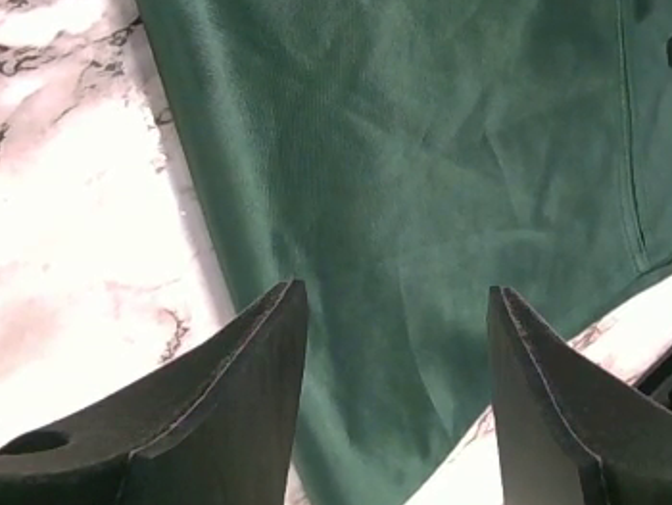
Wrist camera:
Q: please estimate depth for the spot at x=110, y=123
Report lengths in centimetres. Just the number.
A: 21.9
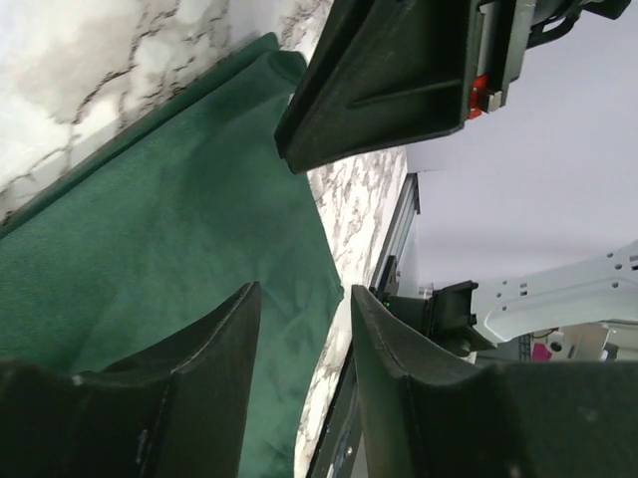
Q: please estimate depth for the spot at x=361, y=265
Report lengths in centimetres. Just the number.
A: 47.0
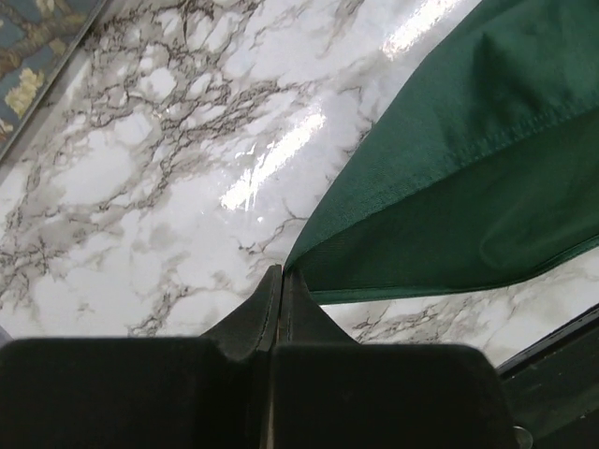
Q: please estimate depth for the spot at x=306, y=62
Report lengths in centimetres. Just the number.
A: 27.1
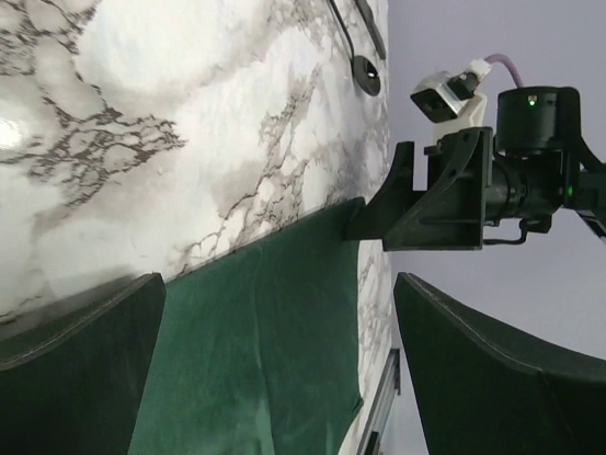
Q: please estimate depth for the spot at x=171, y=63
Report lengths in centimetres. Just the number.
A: 16.4
